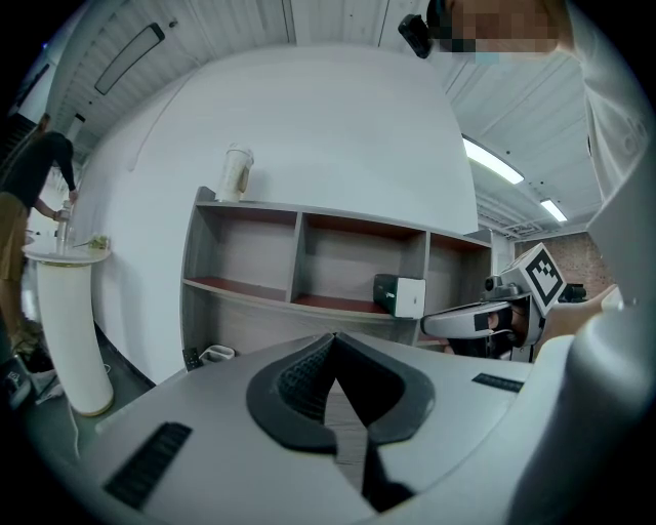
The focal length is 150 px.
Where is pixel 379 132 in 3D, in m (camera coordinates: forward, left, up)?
(0.488, -0.197, 0.499)

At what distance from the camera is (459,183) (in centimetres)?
49.3

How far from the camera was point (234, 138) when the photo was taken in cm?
47.2

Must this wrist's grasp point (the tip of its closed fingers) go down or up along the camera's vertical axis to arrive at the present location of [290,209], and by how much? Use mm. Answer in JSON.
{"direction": "up", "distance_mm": 168}

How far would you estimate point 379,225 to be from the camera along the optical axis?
0.360 metres

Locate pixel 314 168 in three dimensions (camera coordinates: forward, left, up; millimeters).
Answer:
(472, 51, 306)

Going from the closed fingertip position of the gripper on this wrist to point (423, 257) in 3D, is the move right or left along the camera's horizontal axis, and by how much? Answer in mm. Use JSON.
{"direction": "right", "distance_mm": 222}

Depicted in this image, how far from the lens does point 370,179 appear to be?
18.70 inches

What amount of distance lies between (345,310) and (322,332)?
0.563ft

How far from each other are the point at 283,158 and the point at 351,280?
474mm

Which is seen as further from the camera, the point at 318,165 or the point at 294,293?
the point at 318,165

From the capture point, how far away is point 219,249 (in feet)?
1.474

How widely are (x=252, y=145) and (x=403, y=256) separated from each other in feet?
2.210

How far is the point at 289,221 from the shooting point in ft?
1.372

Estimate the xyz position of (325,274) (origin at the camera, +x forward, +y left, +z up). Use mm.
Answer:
(462, 12, -43)

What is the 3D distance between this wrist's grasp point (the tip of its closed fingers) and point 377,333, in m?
0.412

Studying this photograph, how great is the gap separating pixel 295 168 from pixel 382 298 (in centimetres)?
48.6

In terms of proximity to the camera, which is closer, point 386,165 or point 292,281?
point 292,281

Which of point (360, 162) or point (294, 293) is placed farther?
point (360, 162)

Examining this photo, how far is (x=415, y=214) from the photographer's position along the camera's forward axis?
47.4cm

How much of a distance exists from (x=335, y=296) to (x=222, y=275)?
0.372 m

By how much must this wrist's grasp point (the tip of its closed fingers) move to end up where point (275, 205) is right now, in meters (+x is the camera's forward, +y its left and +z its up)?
(0.226, 0.133, 0.180)

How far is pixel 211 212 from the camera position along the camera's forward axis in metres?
0.382

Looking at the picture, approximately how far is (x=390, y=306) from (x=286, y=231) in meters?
0.352

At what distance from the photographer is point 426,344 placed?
320 millimetres
